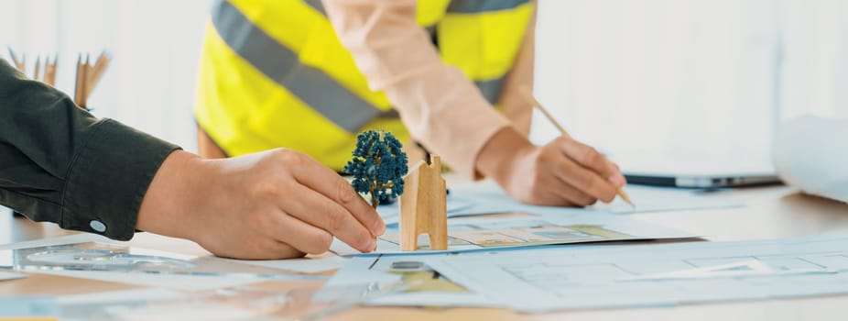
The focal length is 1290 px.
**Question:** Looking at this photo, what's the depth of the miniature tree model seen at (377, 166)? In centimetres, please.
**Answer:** 95.7 centimetres

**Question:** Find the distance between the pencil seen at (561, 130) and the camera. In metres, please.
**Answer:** 1.339 metres

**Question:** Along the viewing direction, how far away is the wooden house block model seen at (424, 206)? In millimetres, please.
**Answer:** 978 millimetres

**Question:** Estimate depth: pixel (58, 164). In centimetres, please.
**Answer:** 97.2 centimetres

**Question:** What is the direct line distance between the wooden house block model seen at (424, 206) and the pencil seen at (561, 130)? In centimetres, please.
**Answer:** 39.4 centimetres

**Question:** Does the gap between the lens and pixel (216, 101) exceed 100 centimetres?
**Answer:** yes

